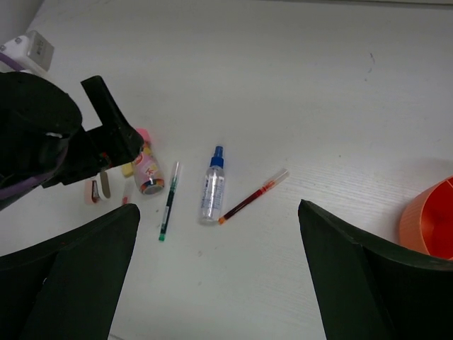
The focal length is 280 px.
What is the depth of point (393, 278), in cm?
6.4
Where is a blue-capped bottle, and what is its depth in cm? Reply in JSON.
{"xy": [214, 180], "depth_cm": 46.7}
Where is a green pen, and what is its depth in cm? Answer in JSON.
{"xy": [164, 226], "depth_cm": 47.4}
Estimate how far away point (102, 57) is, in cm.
63.4
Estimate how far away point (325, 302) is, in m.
0.110
